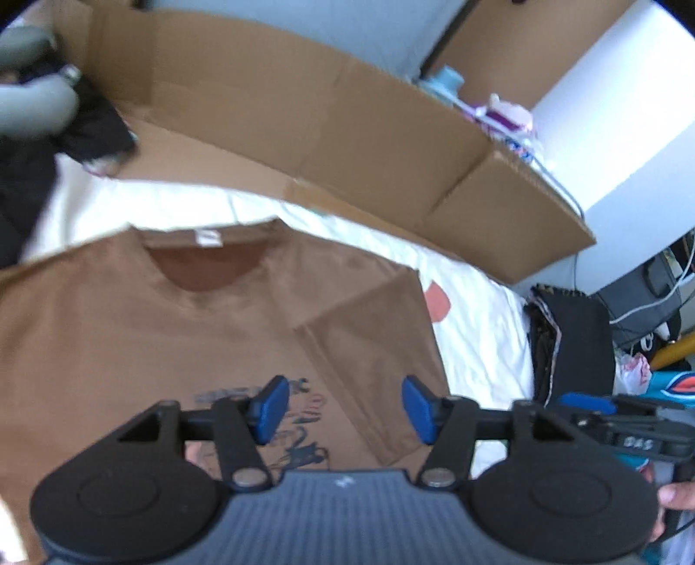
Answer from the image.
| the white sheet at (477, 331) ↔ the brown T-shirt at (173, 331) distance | 0.387 m |
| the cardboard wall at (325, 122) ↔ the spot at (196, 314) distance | 0.291 m |
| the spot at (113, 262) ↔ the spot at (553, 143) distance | 0.649 m |
